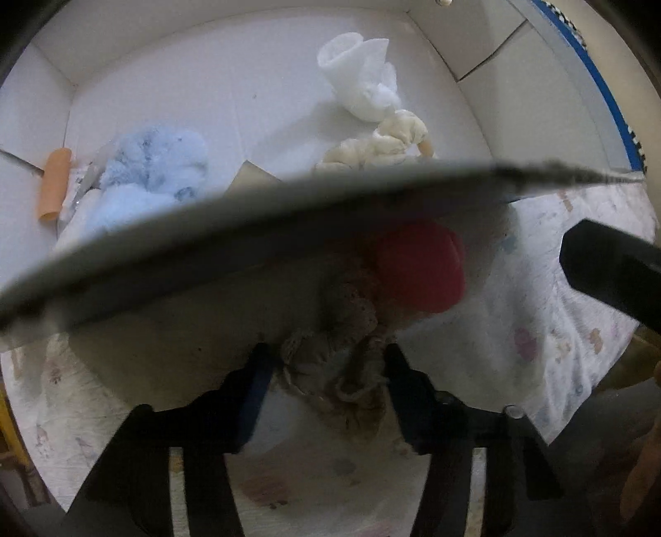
If I drew a straight line from the spot at (336, 141) to the spot at (353, 340), how long would it be?
[A] 10.4 centimeters [B] 21.0 centimeters
Answer: A
distance camera the spot at (445, 396)
[A] 7.6 centimeters [B] 15.6 centimeters [C] 10.9 centimeters
Answer: A
Depth reading at the spot at (336, 141)?
[A] 4.8 centimeters [B] 2.9 centimeters [C] 7.7 centimeters [D] 12.5 centimeters
Answer: D
How far into the scene is the spot at (204, 366), counting from the camera?
[A] 10.7 centimeters [B] 83.4 centimeters [C] 21.3 centimeters [D] 42.1 centimeters
Answer: A
What depth would a depth sensor at the camera report for the spot at (531, 228)?
[A] 9.0 centimeters [B] 14.8 centimeters
Answer: B
